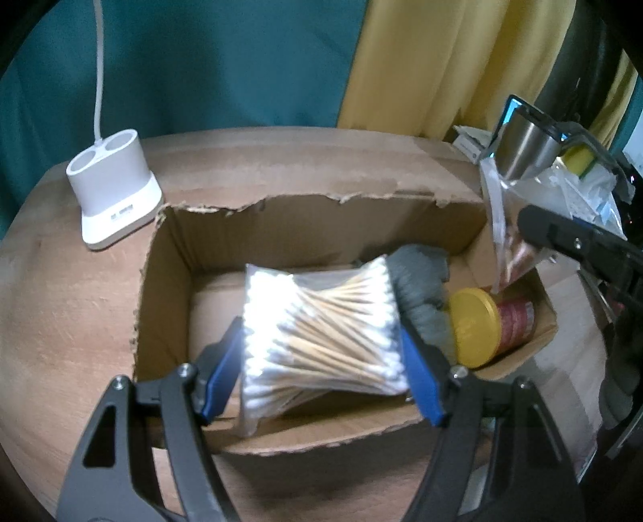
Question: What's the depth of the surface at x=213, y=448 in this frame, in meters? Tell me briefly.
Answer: The surface at x=213, y=448 is at a depth of 0.061 meters.

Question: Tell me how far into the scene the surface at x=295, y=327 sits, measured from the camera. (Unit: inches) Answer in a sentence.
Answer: The surface at x=295, y=327 lies at roughly 3.8 inches from the camera.

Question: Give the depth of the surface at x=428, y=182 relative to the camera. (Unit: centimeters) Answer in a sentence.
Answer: The camera sees the surface at x=428, y=182 at a depth of 30.8 centimeters.

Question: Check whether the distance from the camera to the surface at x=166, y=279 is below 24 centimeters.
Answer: yes

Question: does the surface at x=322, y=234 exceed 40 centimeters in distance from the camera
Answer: no

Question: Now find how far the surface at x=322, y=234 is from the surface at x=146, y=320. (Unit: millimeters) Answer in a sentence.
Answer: The actual distance between the surface at x=146, y=320 and the surface at x=322, y=234 is close to 120 millimeters.

